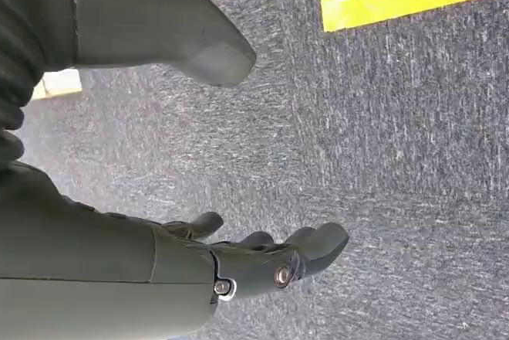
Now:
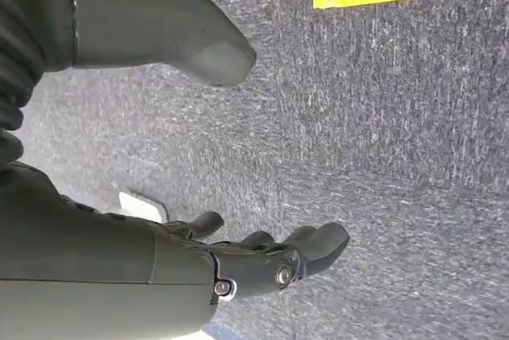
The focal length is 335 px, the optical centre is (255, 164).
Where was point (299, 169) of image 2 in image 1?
[322, 196]
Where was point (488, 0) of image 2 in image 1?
[505, 2]
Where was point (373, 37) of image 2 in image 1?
[388, 53]
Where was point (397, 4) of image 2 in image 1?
[410, 17]
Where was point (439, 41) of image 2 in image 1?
[459, 49]
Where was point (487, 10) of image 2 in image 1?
[506, 12]
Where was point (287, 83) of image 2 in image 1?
[302, 107]
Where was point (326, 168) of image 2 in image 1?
[350, 192]
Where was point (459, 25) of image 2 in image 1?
[477, 30]
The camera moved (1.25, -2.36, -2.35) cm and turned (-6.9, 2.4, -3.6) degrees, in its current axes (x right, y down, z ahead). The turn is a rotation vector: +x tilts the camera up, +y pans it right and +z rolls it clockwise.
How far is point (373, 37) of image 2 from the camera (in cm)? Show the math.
In image 1: (388, 53)
Lens distortion: small
Without the rotation = (388, 53) rotated by (6.9, -2.4, 3.6) degrees = (386, 17)
Parallax in y = 17 - 37 = -20 px
Pixels from centre = 17 - 164 = -147 px
Depth = (focal length * move down - pixels from centre * move ahead) / parallax = (335 * (-2.36) - (-147) * (-2.35)) / (-20) = (-790.6 - 345.45) / (-20) = -1136.05 / (-20) = 56.8 cm
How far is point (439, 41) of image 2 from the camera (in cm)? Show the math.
In image 1: (459, 49)
Lens distortion: small
Without the rotation = (459, 49) rotated by (6.9, -2.4, 3.6) degrees = (457, 19)
Parallax in y = 19 - 41 = -22 px
Pixels from centre = 19 - 164 = -145 px
Depth = (focal length * move down - pixels from centre * move ahead) / parallax = (335 * (-2.36) - (-145) * (-2.35)) / (-22) = (-790.6 - 340.75) / (-22) = -1131.35 / (-22) = 51.4 cm
